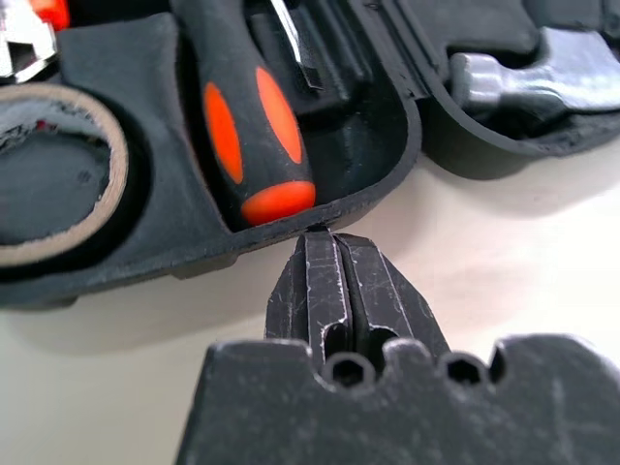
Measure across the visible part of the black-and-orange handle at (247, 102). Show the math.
True span ≈ 2.5 cm
Opposite edges: (205, 115), (282, 93)
Apparent span = √((282 − 205)² + (115 − 93)²) = 80 px
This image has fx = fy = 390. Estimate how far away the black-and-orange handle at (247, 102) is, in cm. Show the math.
Depth = focal length × true span / apparent span = 390 × 2.5 / 80 = 12.2 cm
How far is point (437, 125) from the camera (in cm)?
13.7
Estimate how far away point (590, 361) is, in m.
0.05
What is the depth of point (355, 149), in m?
0.14
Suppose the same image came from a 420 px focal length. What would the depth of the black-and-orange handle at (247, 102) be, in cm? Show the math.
Depth = focal length × true span / apparent span = 420 × 2.5 / 80 = 13.1 cm
